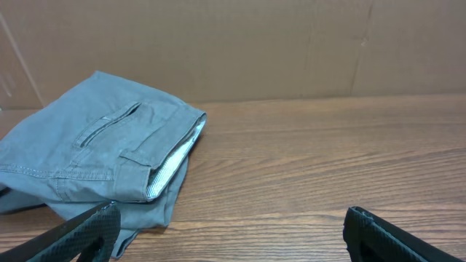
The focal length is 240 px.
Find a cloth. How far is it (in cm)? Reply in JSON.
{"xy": [97, 149], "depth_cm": 30.5}
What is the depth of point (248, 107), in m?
0.587
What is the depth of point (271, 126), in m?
0.504
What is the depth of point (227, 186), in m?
0.346
